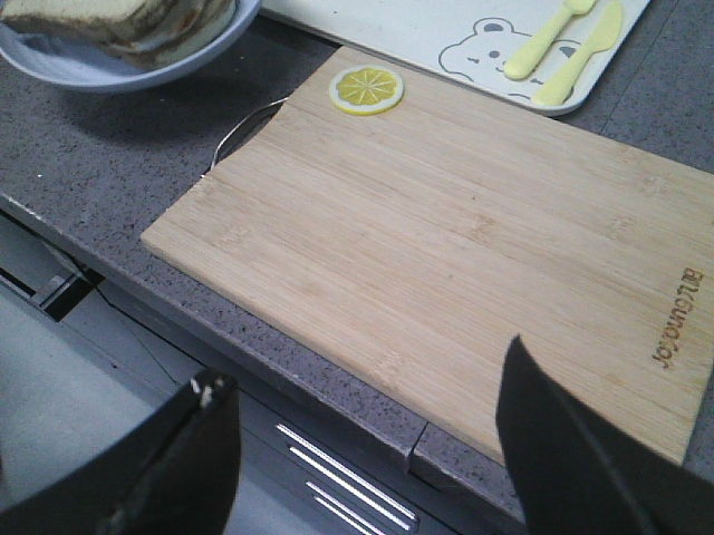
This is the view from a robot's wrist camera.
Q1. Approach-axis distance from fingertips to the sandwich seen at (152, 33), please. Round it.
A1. 33 centimetres

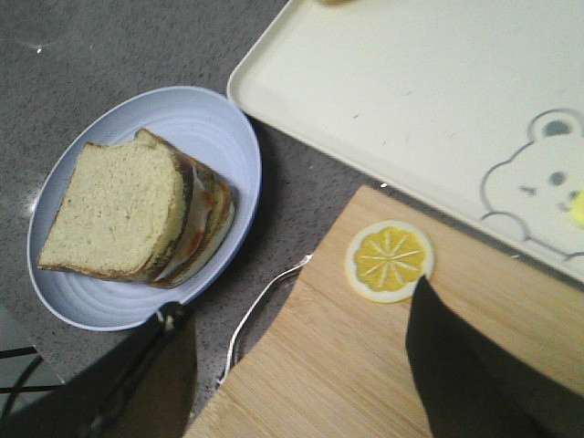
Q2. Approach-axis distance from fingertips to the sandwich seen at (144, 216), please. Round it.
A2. 20 centimetres

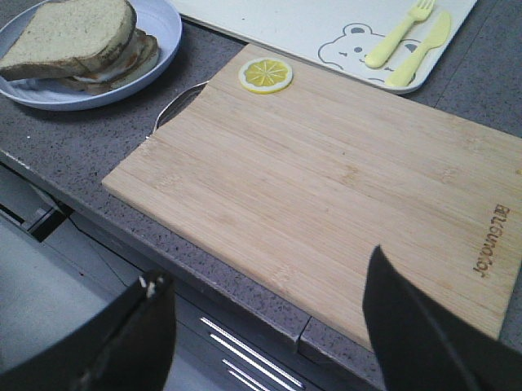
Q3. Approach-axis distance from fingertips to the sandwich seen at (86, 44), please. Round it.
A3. 33 centimetres

